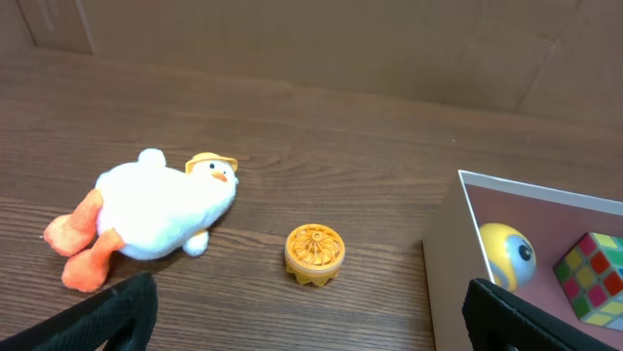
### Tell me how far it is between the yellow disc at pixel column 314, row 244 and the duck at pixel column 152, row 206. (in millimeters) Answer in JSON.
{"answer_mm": 133}

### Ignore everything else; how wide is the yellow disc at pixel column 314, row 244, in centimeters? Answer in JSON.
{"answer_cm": 5.0}

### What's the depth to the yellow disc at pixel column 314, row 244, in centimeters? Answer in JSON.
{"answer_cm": 27.5}

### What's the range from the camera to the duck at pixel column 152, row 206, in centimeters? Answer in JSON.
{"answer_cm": 23.6}

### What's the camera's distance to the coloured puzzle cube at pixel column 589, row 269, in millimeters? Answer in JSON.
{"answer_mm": 270}

